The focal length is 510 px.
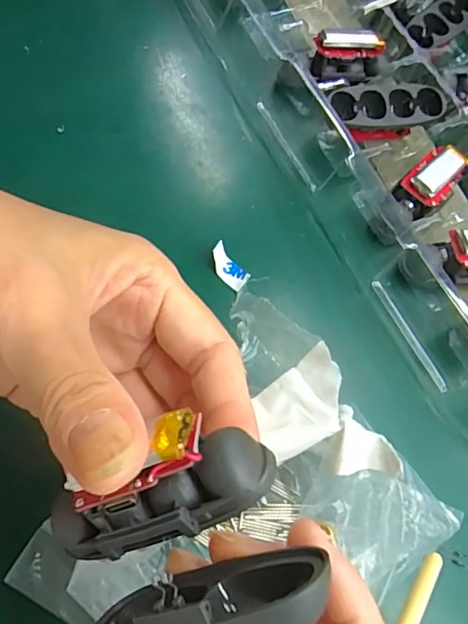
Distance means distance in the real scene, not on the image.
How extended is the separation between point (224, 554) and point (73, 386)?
62 millimetres

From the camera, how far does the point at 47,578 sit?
19.2 cm

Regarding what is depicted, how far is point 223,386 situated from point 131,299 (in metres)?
0.04

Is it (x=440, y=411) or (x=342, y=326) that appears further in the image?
(x=342, y=326)

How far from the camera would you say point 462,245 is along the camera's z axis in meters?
0.24

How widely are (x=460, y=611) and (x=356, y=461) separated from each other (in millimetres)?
84

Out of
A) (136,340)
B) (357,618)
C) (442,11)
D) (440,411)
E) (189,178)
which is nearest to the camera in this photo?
(357,618)

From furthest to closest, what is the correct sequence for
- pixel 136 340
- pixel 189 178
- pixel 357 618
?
1. pixel 189 178
2. pixel 136 340
3. pixel 357 618

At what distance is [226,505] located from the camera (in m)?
0.12

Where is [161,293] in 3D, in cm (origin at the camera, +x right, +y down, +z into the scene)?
(-2.3, -0.6, 16.2)

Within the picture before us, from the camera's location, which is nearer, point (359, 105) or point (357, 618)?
point (357, 618)

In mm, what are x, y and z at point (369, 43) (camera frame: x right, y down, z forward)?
(73, -144, 269)

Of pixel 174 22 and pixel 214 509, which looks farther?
pixel 174 22

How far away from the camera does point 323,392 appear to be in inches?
7.44

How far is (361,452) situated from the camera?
190 millimetres

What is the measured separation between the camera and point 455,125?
25.9cm

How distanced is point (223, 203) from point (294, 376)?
11.3 centimetres

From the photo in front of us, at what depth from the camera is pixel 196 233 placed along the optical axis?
0.28 m

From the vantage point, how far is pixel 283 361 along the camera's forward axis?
198 millimetres

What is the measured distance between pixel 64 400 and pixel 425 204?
0.20 m

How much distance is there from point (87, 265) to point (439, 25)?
260 millimetres

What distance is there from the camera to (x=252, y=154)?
0.894 ft

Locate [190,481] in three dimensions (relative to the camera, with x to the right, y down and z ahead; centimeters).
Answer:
(-1.1, 4.2, 12.9)
